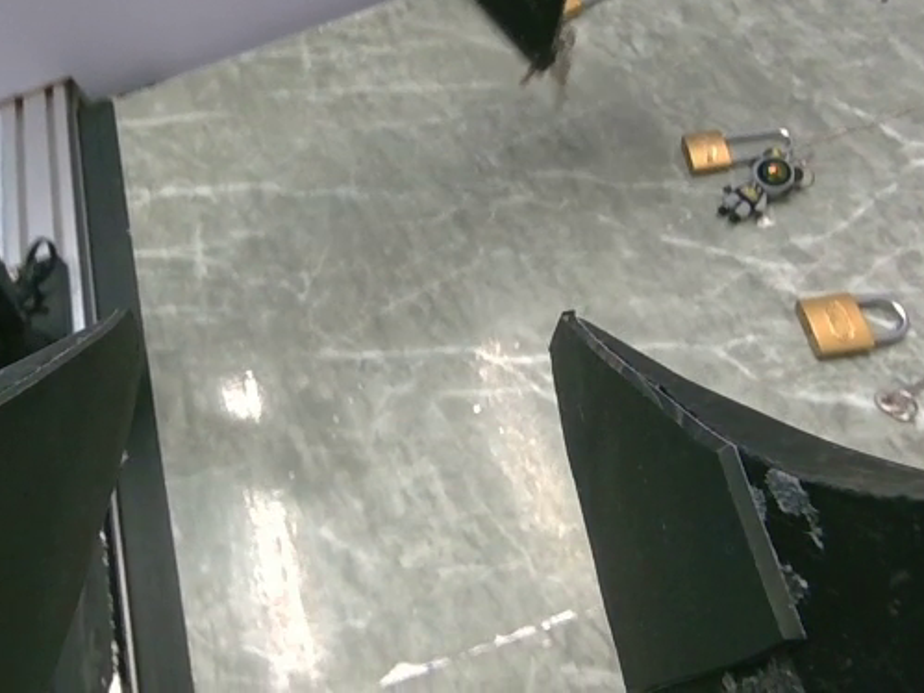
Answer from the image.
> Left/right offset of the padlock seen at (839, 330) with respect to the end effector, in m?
0.283 metres right.
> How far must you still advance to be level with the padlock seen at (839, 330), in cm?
About 15.6 centimetres.
